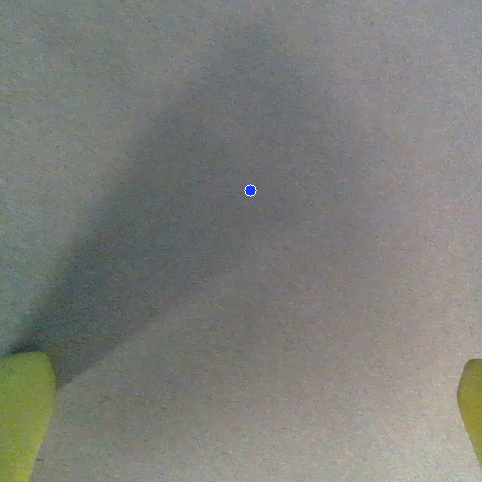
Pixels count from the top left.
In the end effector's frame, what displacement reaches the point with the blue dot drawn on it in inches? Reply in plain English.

0 inches left, 1 inch up and 2 inches forward to reach the point with the blue dot drawn on it.

